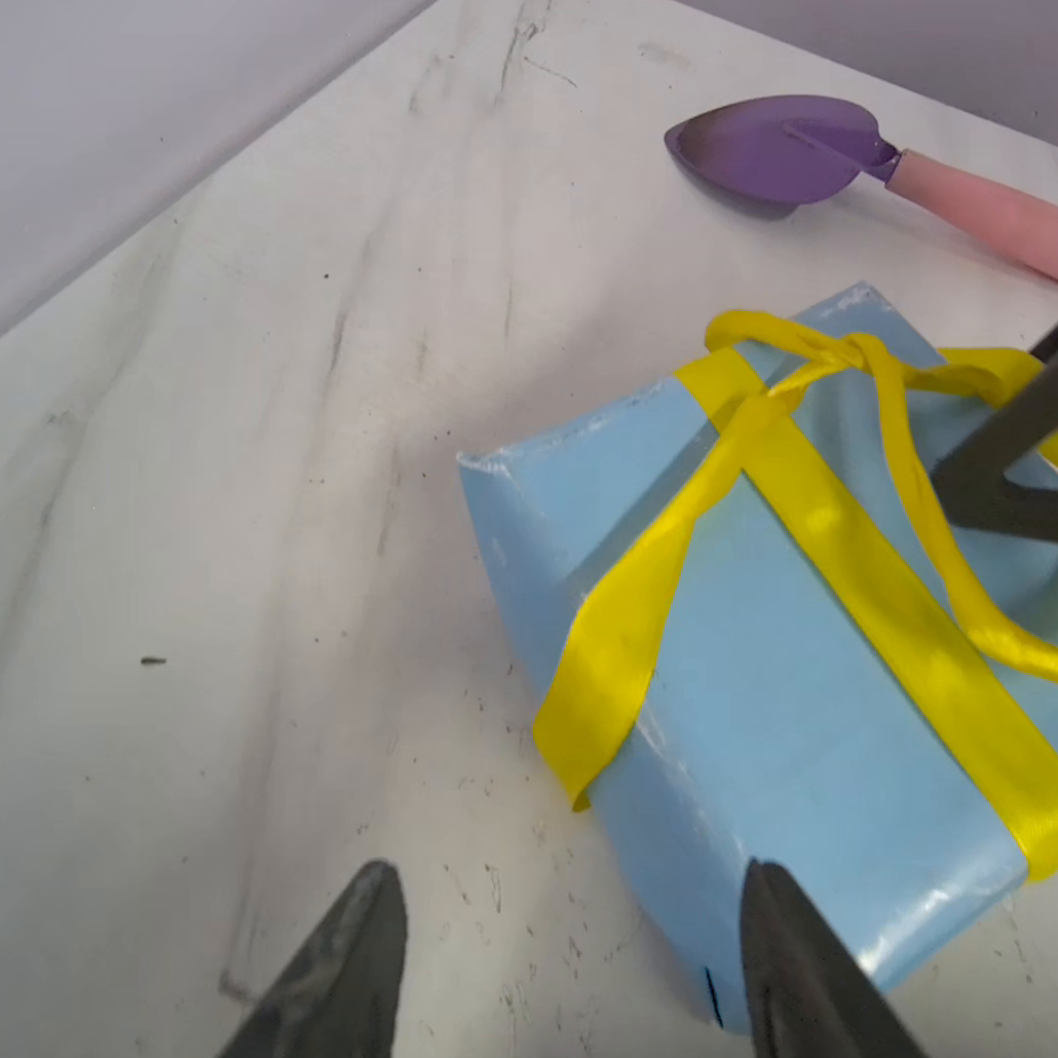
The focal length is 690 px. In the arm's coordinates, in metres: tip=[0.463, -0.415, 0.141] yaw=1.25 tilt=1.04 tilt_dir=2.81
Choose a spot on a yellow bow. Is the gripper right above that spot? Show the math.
Yellow bow: pixel (931, 649)
Where the gripper would land: (580, 944)
Gap right in the picture ≈ 0.076 m
Gap up in the picture ≈ 0.048 m
Picture right, in the arm's axes = (cos(yaw), sin(yaw)) = (cos(1.25), sin(1.25)) = (0.315, 0.949)
Picture up, in the arm's axes = (-sin(yaw), cos(yaw)) = (-0.949, 0.315)
Move = gap right × picture right + gap up × picture up = 0.076 × (0.315, 0.949) + 0.048 × (-0.949, 0.315) = (-0.022, 0.087) m
Goal = tip + move = (0.463, -0.415) + (-0.022, 0.087) = (0.441, -0.328) m
Distance to move = √((-0.022)² + 0.087²) = 0.090 m
Lined up (within 0.02 m)? 0.090 ≥ 0.02, so no
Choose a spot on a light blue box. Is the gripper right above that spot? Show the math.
Light blue box: pixel (787, 760)
Where the gripper would land: (580, 944)
Gap right in the picture ≈ 0.041 m
Gap up in the picture ≈ 0.027 m
Picture right, in the arm's axes = (cos(yaw), sin(yaw)) = (cos(1.25), sin(1.25)) = (0.315, 0.949)
Picture up, in the arm's axes = (-sin(yaw), cos(yaw)) = (-0.949, 0.315)
Move = gap right × picture right + gap up × picture up = 0.041 × (0.315, 0.949) + 0.027 × (-0.949, 0.315) = (-0.013, 0.047) m
Goal = tip + move = (0.463, -0.415) + (-0.013, 0.047) = (0.450, -0.368) m
Distance to move = √((-0.013)² + 0.047²) = 0.049 m
Lined up (within 0.02 m)? 0.049 ≥ 0.02, so no
